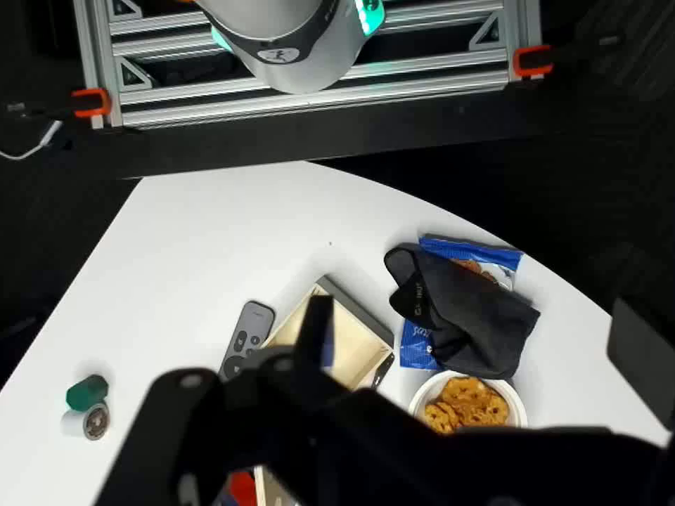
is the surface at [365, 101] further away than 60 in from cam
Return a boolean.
false
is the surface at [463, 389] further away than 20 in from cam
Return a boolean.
true
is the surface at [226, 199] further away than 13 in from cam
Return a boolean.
true
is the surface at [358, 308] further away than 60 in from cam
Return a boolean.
false
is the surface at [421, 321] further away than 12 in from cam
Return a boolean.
true
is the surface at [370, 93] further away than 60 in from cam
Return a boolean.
false
